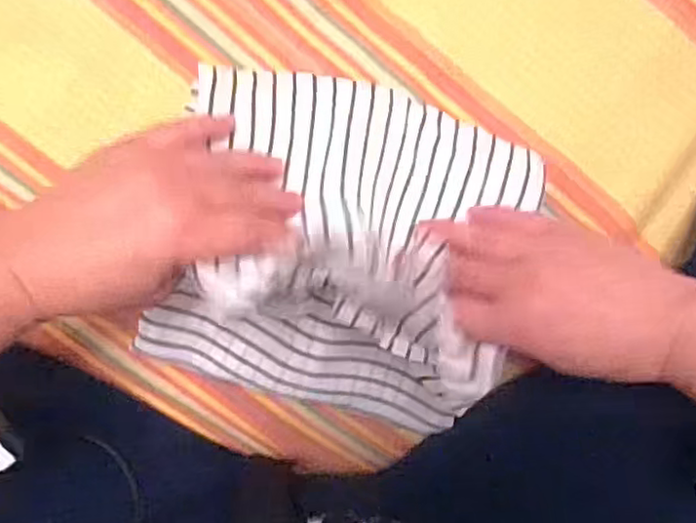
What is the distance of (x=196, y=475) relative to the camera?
469 mm

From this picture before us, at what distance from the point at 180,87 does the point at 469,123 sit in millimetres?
188

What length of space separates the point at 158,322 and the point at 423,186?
19.3 centimetres

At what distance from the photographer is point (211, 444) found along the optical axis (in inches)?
19.04

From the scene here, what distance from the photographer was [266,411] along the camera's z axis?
48.3 cm

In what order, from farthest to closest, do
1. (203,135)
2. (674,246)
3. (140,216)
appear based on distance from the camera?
(674,246) > (203,135) > (140,216)

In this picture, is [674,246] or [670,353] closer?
[670,353]

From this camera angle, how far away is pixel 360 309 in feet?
1.181

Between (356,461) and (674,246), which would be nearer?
(674,246)

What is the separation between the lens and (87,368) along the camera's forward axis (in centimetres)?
45.7

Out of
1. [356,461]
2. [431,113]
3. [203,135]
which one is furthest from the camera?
[356,461]

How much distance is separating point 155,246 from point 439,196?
178 millimetres

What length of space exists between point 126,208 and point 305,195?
11.1 centimetres

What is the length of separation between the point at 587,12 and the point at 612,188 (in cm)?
11.7

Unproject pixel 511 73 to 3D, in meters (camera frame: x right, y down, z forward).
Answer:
(0.109, -0.125, 0.441)

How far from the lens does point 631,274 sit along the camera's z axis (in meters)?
0.324

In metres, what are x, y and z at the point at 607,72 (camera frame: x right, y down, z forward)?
(0.172, -0.125, 0.439)

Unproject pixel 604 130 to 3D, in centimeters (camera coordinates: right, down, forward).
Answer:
(17.4, -8.9, 44.8)

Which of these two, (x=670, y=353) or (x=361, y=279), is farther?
(x=361, y=279)

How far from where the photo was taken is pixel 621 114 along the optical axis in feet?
1.461

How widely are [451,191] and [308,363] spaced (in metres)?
0.144

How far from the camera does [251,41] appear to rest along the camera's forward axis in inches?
16.97

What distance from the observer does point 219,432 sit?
482mm
